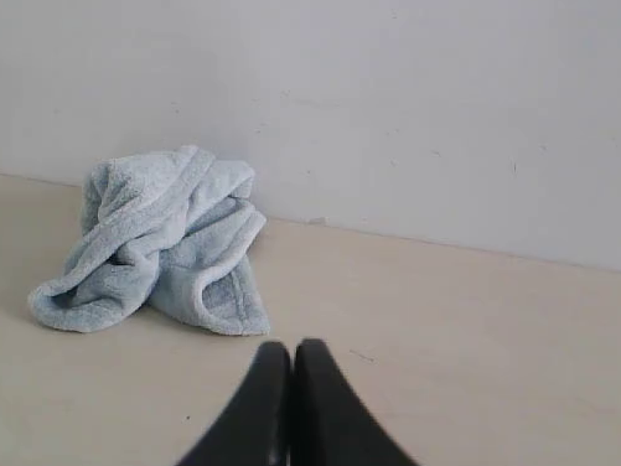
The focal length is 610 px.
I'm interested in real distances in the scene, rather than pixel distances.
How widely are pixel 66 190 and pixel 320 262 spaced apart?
0.364 meters

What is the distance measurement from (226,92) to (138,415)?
0.386 m

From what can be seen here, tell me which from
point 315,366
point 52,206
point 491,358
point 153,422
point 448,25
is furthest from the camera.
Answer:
point 52,206

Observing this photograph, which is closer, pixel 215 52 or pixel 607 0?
pixel 607 0

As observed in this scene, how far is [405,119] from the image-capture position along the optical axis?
637 mm

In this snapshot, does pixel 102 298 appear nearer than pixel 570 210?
Yes

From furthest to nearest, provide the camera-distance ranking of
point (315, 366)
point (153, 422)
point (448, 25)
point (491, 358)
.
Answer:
point (448, 25)
point (491, 358)
point (153, 422)
point (315, 366)

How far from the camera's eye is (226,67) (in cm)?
66.8

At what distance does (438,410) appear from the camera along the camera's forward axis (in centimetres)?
43.7

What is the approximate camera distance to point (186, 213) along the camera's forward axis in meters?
0.596

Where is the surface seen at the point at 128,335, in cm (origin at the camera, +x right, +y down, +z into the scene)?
(-15.0, 8.4, 50.2)

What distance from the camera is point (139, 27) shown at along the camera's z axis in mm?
676

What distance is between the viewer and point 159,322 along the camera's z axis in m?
0.521

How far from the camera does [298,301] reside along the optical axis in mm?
559

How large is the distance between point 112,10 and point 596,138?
0.526m

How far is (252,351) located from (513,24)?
0.381 meters

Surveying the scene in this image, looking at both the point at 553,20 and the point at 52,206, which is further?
the point at 52,206

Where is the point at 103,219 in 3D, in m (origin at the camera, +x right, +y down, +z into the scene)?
(-0.185, -0.012, 0.542)

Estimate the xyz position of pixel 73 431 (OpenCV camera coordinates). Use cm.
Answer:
(-15.4, 13.0, 40.1)

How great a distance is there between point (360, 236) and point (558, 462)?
345mm

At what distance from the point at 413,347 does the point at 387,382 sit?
0.175ft

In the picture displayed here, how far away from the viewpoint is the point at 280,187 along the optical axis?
0.713 m

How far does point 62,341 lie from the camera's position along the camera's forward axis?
489 mm
